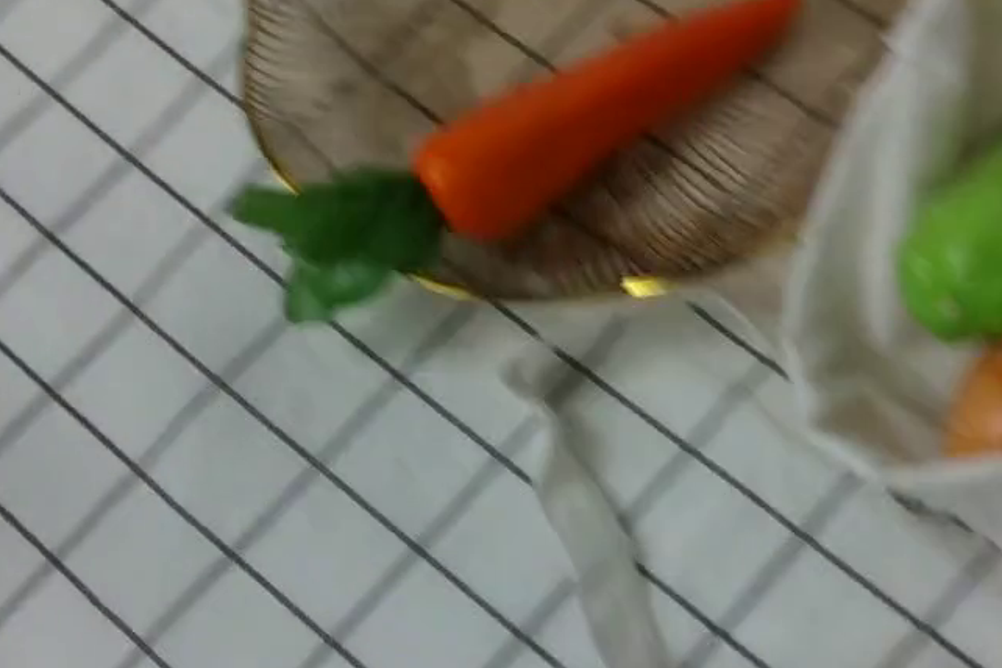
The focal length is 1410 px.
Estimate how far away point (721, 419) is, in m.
0.456
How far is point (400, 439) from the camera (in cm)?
47.0
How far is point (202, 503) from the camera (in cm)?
47.3
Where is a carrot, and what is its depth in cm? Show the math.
Location: (511, 158)
Opposite edges: (287, 252), (739, 72)
Size in pixels = sqrt((739 - 287)^2 + (252 - 72)^2) = 487 px
Physical size: about 16.5 cm
Depth = focal length * physical size / size in pixels = 1410 * 16.5 / 487 = 47.8 cm
